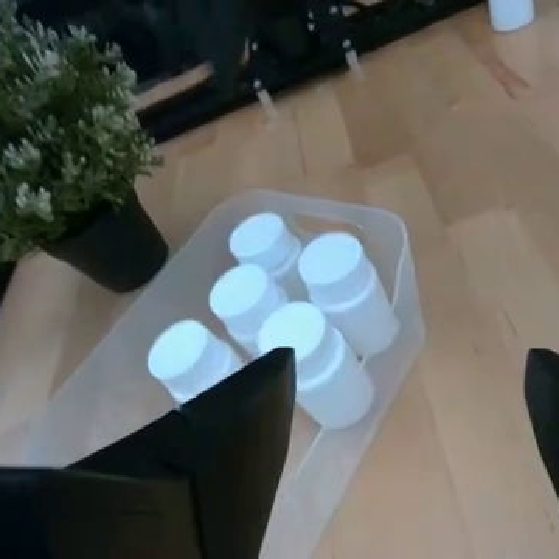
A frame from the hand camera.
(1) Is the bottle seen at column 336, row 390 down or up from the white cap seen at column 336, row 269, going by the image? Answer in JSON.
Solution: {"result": "down"}
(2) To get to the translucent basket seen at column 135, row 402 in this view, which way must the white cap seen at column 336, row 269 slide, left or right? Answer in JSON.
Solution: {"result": "left"}
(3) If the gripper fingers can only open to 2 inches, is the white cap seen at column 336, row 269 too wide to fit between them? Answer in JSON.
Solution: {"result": false}
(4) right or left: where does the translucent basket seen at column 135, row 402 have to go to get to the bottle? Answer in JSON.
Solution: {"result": "right"}
